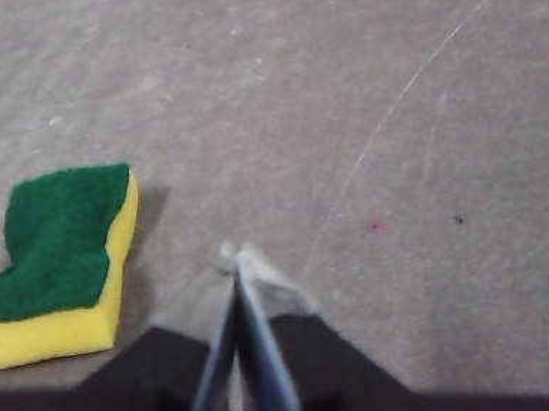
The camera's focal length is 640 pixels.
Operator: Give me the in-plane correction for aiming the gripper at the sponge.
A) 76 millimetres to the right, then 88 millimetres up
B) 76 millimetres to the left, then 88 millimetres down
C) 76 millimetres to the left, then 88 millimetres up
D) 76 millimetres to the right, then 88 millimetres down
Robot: B) 76 millimetres to the left, then 88 millimetres down
